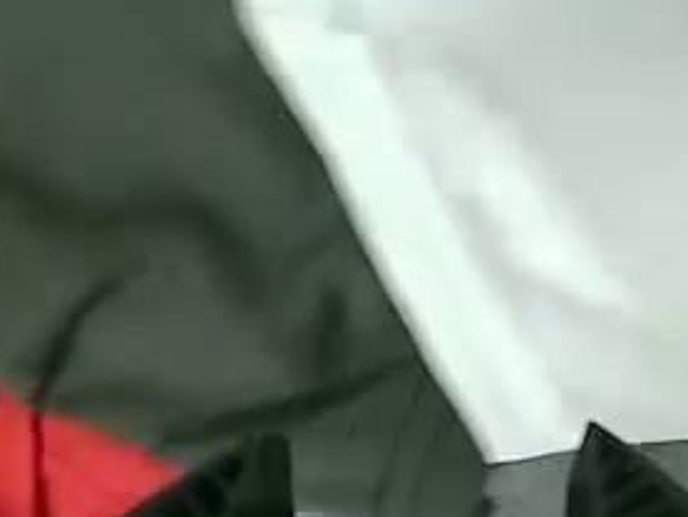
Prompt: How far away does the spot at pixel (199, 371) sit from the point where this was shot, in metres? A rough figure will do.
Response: roughly 0.24 metres

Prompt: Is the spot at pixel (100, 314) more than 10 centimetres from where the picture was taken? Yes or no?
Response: yes

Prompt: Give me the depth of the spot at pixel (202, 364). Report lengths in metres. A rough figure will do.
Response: roughly 0.24 metres

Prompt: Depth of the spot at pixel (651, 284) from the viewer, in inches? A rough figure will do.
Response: roughly 8 inches

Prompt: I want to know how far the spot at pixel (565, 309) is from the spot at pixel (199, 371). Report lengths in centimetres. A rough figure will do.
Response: roughly 8 centimetres

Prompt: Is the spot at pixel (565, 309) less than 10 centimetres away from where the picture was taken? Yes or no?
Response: no

